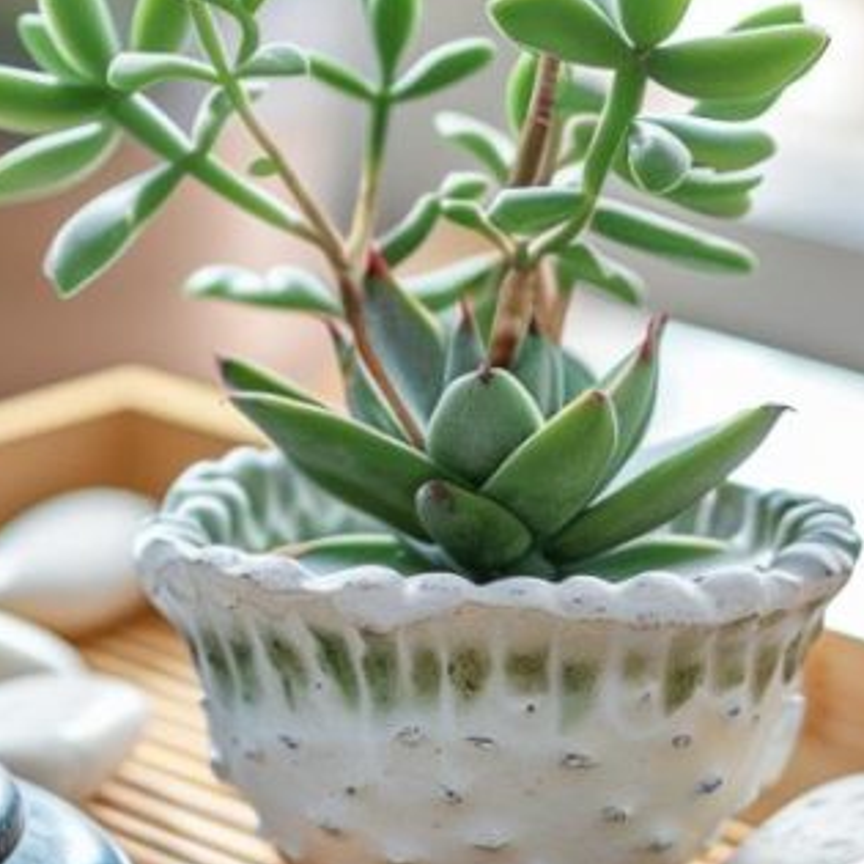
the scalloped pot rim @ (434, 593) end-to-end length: 111mm
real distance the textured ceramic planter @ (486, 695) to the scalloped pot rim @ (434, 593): 20mm
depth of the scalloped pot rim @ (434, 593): 783mm
